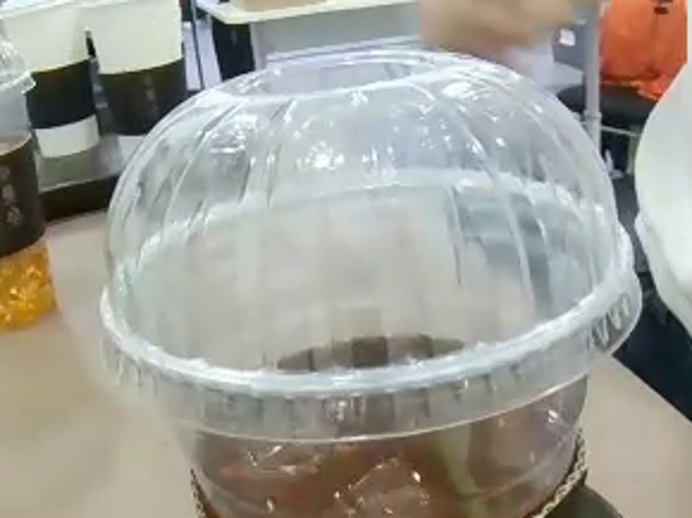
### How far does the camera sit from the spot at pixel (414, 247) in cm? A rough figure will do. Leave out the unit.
12

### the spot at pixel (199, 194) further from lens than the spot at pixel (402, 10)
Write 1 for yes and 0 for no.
0

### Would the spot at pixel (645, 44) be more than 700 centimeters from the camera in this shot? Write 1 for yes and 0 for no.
0

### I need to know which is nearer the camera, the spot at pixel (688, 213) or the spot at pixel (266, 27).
spot at pixel (688, 213)

